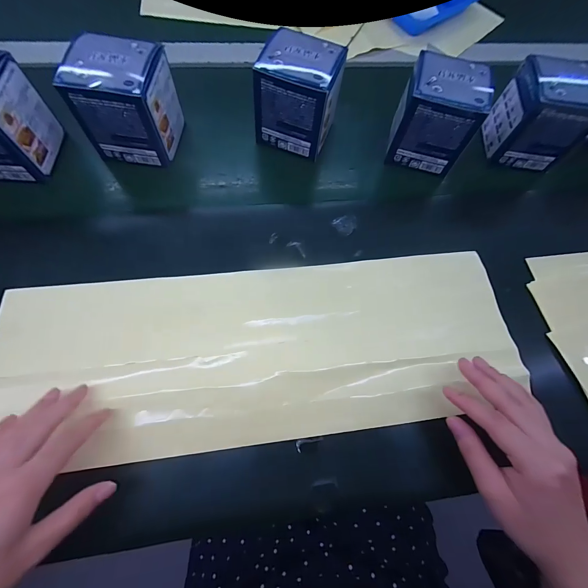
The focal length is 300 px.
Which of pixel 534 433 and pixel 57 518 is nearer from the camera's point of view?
pixel 57 518

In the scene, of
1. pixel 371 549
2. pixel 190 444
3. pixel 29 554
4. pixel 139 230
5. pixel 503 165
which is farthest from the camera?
pixel 139 230

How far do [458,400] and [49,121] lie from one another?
0.500 meters

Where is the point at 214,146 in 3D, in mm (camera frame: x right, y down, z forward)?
(-135, -250, 515)

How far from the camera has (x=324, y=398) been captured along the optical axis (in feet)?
0.988

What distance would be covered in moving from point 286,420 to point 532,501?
19.2 cm

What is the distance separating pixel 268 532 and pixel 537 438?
0.318 metres

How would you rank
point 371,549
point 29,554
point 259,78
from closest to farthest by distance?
1. point 29,554
2. point 259,78
3. point 371,549

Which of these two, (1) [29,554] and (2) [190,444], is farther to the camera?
(2) [190,444]

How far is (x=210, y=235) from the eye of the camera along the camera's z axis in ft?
1.753

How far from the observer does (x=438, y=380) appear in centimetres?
28.9

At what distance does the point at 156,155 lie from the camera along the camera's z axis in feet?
1.141

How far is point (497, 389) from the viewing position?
24.0cm

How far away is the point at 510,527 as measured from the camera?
21.0 cm

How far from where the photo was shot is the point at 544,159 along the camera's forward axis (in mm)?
381

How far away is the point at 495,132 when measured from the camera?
0.391 metres

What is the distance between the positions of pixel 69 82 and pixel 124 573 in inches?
26.43

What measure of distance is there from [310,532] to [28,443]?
323mm

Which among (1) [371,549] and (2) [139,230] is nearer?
(1) [371,549]

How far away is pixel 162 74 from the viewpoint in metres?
0.314

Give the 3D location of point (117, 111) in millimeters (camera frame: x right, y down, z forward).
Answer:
(-174, -179, 299)

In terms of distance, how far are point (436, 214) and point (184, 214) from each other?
387 millimetres

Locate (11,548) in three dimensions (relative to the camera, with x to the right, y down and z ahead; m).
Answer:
(-0.156, 0.141, 0.169)
